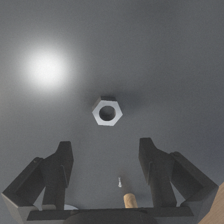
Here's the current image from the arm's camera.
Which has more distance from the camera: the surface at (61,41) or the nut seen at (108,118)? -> the nut seen at (108,118)
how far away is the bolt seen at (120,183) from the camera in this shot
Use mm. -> 298 mm
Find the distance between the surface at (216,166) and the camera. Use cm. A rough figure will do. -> 31 cm
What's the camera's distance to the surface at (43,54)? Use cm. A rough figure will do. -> 20 cm
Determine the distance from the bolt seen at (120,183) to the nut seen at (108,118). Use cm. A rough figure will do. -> 15 cm
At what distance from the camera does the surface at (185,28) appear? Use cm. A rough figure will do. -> 21 cm
